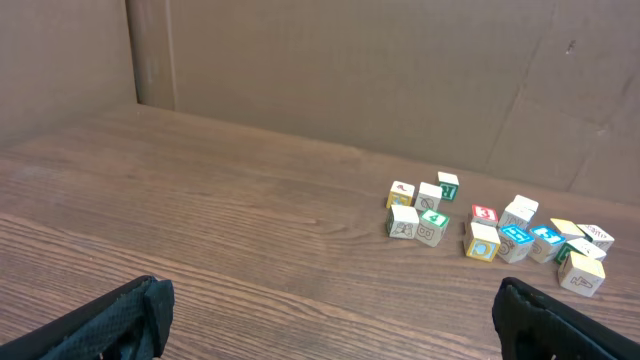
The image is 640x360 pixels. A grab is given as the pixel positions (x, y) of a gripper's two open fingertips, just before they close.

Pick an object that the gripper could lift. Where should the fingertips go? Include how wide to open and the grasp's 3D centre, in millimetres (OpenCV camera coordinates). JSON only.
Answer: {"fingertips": [[379, 222], [450, 238]], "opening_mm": 89, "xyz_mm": [116, 61, 404]}

